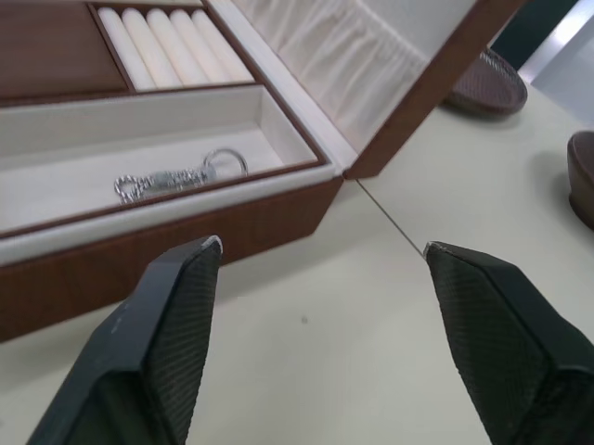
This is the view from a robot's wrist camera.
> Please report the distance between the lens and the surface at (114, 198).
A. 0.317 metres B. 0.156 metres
B
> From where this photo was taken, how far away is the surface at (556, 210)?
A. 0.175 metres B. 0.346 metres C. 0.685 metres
B
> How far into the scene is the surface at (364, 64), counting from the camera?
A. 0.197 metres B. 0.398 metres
A
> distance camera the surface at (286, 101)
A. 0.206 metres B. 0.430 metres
A
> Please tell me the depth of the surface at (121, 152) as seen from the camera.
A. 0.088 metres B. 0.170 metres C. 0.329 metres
B
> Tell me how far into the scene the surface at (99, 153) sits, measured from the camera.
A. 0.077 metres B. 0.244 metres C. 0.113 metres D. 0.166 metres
D
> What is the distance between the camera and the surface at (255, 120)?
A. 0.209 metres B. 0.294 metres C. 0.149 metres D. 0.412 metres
A
